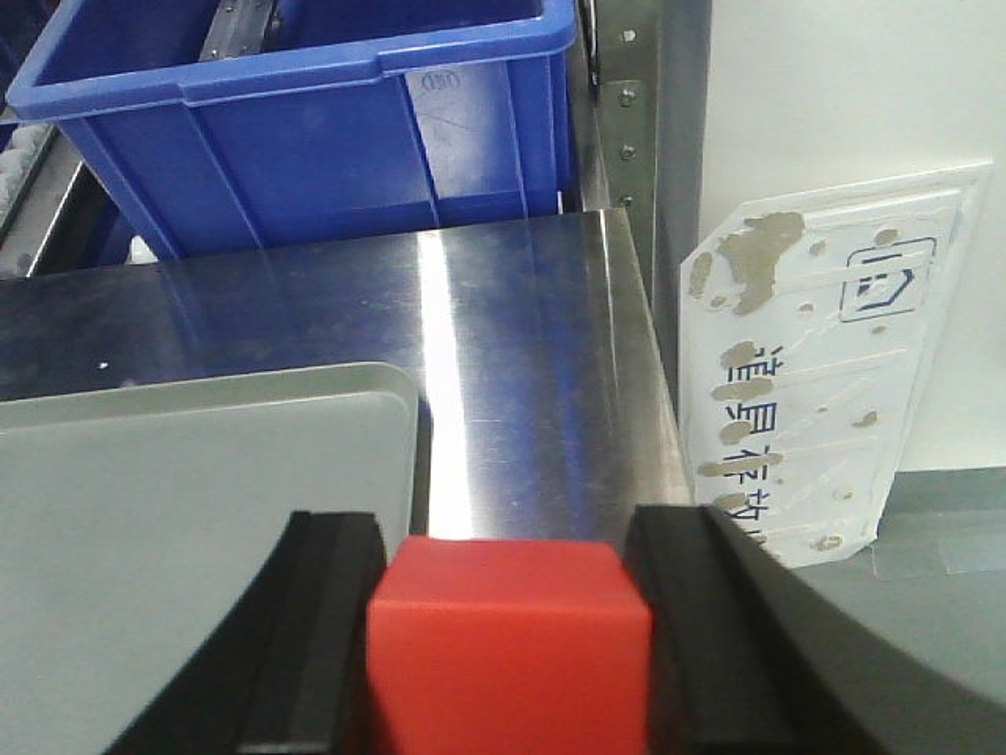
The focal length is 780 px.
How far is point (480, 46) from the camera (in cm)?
45.5
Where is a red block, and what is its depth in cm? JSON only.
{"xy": [508, 645], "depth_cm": 8.9}
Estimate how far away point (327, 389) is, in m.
0.451
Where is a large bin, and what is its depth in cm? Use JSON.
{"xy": [389, 117], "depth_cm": 50.1}
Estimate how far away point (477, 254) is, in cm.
53.3
